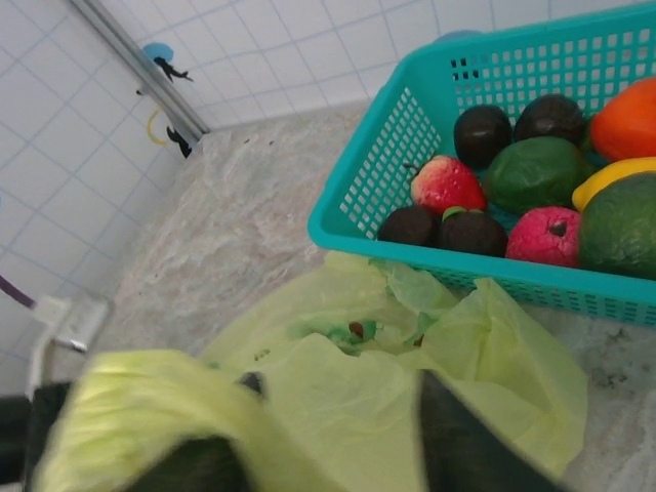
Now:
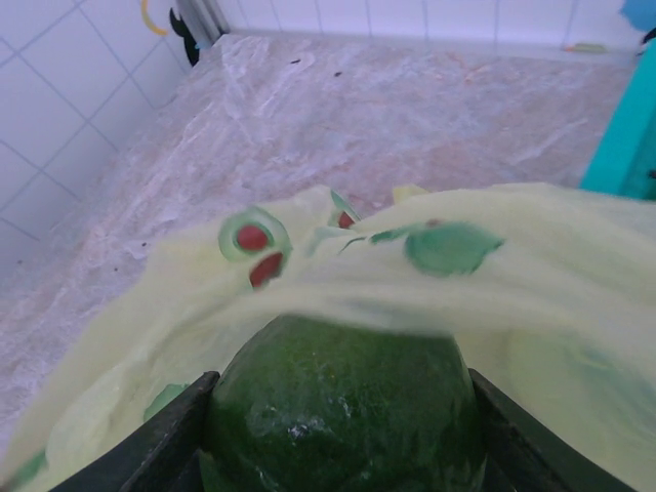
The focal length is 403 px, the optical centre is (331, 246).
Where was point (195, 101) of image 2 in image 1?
[186, 182]
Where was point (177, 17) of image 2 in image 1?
[172, 131]
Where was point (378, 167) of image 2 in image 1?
[291, 193]
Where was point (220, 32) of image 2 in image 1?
[203, 133]
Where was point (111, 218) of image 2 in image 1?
[136, 265]
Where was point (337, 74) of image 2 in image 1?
[271, 143]
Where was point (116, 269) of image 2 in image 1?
[140, 293]
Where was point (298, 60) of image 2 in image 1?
[248, 140]
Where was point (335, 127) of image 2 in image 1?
[268, 176]
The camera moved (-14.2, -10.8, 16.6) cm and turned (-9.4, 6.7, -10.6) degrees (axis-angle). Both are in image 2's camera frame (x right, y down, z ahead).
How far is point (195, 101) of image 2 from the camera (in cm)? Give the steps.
In image 1: (186, 182)
Lens distortion: small
With the camera's turn undone = (186, 182) rotated by (9.4, -6.7, 10.6) degrees = (144, 73)
Shift in x = 144 - 195 = -51 px
Pixels from centre = 144 - 331 = -187 px
Depth = (focal length * move right - pixels from centre * move ahead) / shift = (403 * (-14.2) - (-187) * 16.6) / (-51) = (-5722.6 - (-3104.2)) / (-51) = -2618.4 / (-51) = 51.3 cm
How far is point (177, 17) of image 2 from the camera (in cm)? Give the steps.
In image 1: (172, 131)
Lens distortion: small
With the camera's turn undone = (172, 131) rotated by (9.4, -6.7, 10.6) degrees = (135, 10)
Shift in x = 135 - 177 = -42 px
Pixels from centre = 135 - 331 = -196 px
Depth = (focal length * move right - pixels from centre * move ahead) / shift = (403 * (-14.2) - (-196) * 16.6) / (-42) = (-5722.6 - (-3253.6)) / (-42) = -2469 / (-42) = 58.8 cm
